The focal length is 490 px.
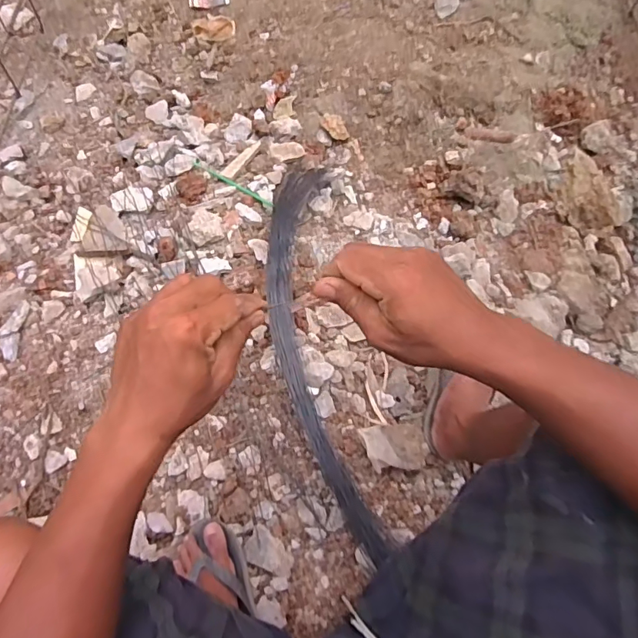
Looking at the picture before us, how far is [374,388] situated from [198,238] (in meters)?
0.44

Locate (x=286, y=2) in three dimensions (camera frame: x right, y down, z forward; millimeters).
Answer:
(-86, -813, 1178)

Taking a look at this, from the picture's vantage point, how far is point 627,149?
122.7 cm

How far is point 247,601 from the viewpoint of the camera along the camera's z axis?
0.70m

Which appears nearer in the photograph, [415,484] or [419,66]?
[415,484]

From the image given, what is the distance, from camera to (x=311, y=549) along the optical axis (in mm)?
766

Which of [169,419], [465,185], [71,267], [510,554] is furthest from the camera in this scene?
[465,185]

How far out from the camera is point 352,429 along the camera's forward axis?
2.778ft

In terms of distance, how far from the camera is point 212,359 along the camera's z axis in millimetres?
348

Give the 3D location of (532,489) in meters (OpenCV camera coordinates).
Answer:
(0.170, 0.137, 0.440)

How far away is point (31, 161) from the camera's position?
100.9 centimetres

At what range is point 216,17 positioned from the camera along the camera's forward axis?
1.16 metres

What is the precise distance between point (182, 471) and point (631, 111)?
1334 mm

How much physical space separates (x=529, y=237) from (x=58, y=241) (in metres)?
0.99

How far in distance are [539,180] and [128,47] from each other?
102.7cm

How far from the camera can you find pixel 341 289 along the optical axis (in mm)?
381

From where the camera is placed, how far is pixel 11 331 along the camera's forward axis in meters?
0.86

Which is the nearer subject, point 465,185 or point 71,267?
point 71,267

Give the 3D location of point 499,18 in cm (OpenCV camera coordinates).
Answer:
(43.3, -73.9, 119.6)

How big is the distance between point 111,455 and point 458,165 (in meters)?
1.00

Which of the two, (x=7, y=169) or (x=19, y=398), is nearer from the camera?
(x=19, y=398)

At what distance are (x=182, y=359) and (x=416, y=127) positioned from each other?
0.97m

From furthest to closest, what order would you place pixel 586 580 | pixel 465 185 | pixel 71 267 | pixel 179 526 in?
pixel 465 185
pixel 71 267
pixel 179 526
pixel 586 580
